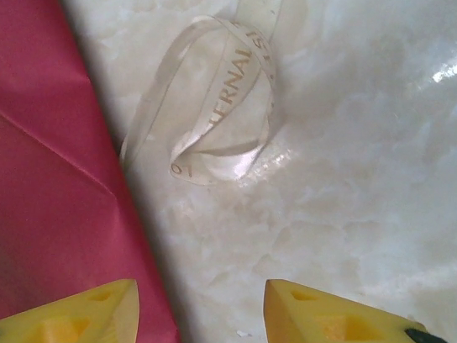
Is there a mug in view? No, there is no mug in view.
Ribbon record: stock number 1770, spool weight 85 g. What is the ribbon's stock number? 1770
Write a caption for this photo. A cream ribbon with gold lettering lies looped on a pale marbled surface beside a red sheet of material.
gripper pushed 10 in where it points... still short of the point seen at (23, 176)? No.
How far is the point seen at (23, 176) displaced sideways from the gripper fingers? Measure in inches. 5.3 to the left
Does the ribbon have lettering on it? Yes, there is gold-coloured lettering on the ribbon.
